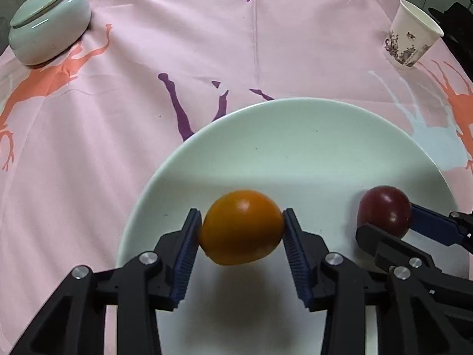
Could you check if the orange fruit at column 243, row 226 is to the left or right of the pink patterned cloth at column 56, row 150 in this image?
1: right
2: left
1
Going by the photo, to move the white plate at column 241, row 344 to where the pink patterned cloth at column 56, row 150 is, would you go right or left?
1: left
2: right
1
With the pink patterned cloth at column 56, row 150 as the destination, does the white plate at column 241, row 344 travel closer to the camera or farther from the camera?
1: farther
2: closer
1
What vertical direction in the picture is the orange fruit at column 243, row 226 from the pink patterned cloth at column 56, row 150, up or down?
1: up
2: down
2
Does the orange fruit at column 243, row 226 span less than 2 cm in width?
1: Yes
2: No
2
Would getting the orange fruit at column 243, row 226 to the pink patterned cloth at column 56, row 150 involve moving it closer to the camera or farther from the camera?
1: farther
2: closer
1
Looking at the frame, which way is the orange fruit at column 243, row 226 from the white plate at column 241, row 344, up or down?
1: up
2: down
1
